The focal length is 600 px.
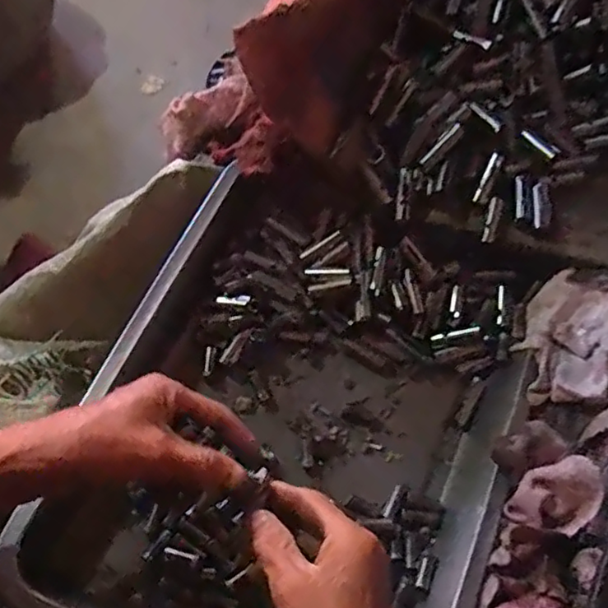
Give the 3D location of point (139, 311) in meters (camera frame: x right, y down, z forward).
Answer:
(-0.119, 0.006, 0.424)

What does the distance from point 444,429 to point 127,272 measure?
28.6 centimetres

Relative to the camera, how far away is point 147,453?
1.006 feet

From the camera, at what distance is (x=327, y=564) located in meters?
0.290

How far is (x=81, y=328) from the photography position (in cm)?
49.4

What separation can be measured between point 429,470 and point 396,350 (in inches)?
3.73

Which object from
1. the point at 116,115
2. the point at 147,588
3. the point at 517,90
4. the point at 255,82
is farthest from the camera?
the point at 116,115

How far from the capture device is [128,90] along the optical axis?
3.800 ft

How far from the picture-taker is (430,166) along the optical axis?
46.8cm

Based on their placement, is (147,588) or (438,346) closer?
(147,588)

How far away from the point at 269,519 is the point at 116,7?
136.0cm

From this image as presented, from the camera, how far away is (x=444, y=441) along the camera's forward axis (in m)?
0.465

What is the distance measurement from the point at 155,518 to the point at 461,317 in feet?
0.908

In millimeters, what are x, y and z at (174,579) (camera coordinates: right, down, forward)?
(-86, 184, 376)

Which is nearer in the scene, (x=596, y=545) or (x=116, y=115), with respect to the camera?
(x=596, y=545)

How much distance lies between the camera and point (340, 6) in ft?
1.455

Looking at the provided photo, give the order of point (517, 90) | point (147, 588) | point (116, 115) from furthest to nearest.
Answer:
1. point (116, 115)
2. point (517, 90)
3. point (147, 588)

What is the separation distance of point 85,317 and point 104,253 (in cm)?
5.9

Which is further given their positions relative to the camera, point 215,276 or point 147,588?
point 215,276

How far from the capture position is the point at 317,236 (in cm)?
49.4

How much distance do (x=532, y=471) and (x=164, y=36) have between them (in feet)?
4.174

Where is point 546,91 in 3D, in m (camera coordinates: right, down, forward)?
(0.183, -0.159, 0.500)

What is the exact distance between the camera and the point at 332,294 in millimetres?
485
